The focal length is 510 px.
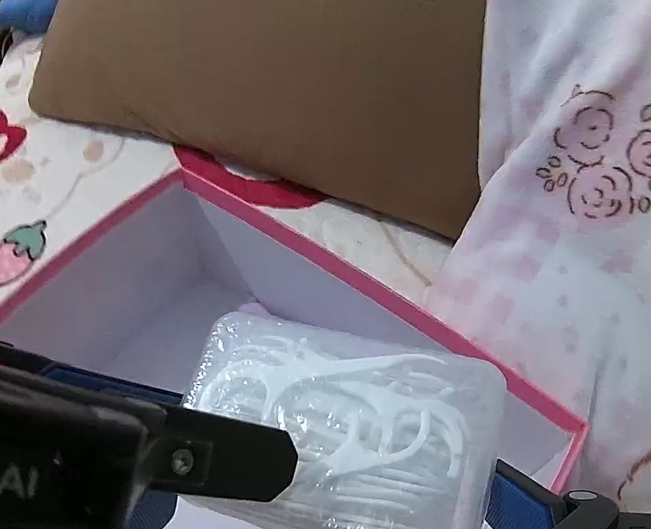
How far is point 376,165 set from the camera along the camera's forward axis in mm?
384

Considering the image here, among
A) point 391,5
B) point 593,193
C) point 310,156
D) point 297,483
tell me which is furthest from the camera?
point 310,156

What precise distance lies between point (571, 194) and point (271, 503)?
0.734 feet

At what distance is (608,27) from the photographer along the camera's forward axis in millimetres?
217

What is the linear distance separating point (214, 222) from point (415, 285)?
0.154m

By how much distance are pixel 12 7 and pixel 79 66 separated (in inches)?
22.76

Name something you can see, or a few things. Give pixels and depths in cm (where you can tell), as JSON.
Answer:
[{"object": "open pink box", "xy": [363, 282], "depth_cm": 26.5}, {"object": "clear floss-pick case", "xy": [363, 446]}]

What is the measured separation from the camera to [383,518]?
0.110 metres

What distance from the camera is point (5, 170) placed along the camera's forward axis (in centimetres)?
50.4

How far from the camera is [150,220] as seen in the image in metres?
0.321

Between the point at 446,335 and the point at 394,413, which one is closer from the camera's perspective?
the point at 394,413

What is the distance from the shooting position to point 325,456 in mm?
120

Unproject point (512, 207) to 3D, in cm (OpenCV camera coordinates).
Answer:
(10.7, -3.5, 28.1)

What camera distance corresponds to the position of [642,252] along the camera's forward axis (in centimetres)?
23.1

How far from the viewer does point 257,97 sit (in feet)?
1.355

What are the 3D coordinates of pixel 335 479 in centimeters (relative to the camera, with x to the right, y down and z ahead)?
(0.2, 5.2, 11.6)

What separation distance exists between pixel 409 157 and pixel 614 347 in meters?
0.195

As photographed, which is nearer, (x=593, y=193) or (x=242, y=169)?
(x=593, y=193)
